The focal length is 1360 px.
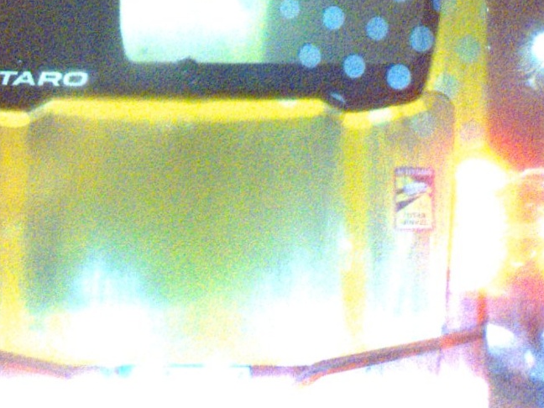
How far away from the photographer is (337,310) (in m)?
5.39

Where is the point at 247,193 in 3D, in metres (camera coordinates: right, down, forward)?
(-0.10, -0.04, 5.34)

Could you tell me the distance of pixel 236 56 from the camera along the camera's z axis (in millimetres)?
5383

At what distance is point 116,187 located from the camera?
533 cm

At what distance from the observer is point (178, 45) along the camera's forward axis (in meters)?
5.33

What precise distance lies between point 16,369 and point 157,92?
3.86 ft

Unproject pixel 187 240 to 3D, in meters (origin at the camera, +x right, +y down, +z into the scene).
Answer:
(-0.33, 0.14, 5.35)

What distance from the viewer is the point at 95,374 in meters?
5.35

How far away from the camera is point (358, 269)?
5407mm

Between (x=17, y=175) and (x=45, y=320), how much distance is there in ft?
1.81

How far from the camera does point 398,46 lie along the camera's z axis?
5445mm

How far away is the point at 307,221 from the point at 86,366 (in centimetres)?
103

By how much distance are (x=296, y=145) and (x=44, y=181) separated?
101 centimetres

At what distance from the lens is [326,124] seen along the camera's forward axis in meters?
5.40

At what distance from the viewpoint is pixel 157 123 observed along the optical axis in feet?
17.5

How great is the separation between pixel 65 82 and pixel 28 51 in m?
0.18

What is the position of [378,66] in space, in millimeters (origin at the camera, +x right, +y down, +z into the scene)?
(424, -525, 5433)

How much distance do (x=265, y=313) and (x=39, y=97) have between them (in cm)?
120
